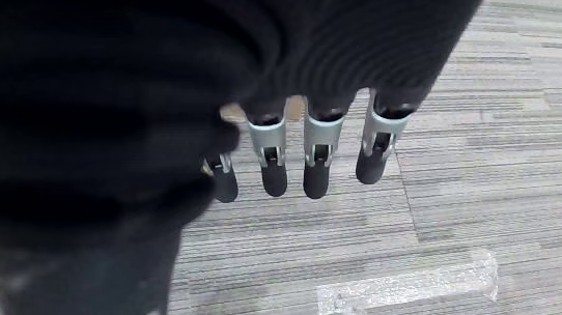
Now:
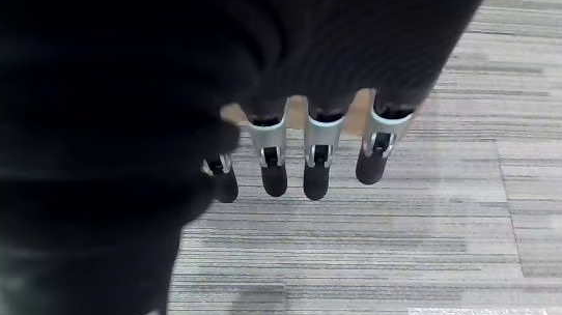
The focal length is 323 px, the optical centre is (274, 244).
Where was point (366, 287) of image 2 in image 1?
[275, 271]
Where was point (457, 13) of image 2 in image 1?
on the gripper
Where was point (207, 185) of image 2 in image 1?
on the gripper
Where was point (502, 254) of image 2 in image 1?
[399, 223]
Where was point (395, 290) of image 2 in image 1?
[303, 270]
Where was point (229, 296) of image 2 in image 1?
hidden
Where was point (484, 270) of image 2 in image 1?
[384, 241]
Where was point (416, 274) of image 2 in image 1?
[322, 251]
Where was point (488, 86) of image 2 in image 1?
hidden
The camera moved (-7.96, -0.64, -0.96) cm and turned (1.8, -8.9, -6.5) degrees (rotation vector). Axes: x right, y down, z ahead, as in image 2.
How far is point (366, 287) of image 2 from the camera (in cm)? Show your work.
Match in image 1: (275, 271)
Lens distortion: small
Without the rotation = (275, 271) rotated by (-1.8, 8.9, 6.5) degrees = (322, 284)
Disparity in x = 322 - 366 = -44 px
Pixels from centre = 322 - 274 = 48 px
Depth = (focal length * move right - pixels from centre * move ahead) / disparity = (323 * (-7.96) - 48 * (-0.96)) / (-44) = (-2571.08 - (-46.08)) / (-44) = -2525 / (-44) = 57.4 cm
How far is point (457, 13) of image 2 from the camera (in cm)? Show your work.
Match in image 1: it moves with the camera, so can't triangulate
Estimated depth ≈ 6.3 cm
